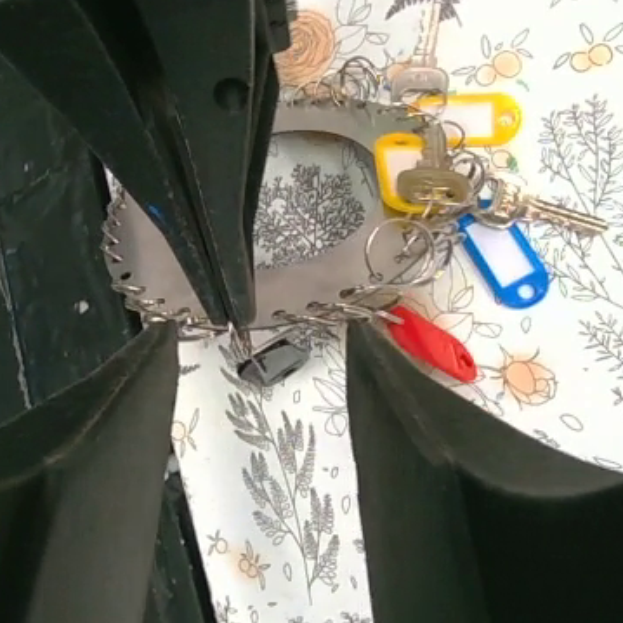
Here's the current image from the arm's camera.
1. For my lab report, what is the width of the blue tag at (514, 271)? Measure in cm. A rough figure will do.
Something like 2 cm.
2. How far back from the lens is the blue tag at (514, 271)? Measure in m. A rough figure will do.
Depth: 0.27 m.
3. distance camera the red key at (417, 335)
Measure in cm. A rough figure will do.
Somewhere near 26 cm.
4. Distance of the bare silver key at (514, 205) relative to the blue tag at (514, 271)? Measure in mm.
Best guess: 27 mm.
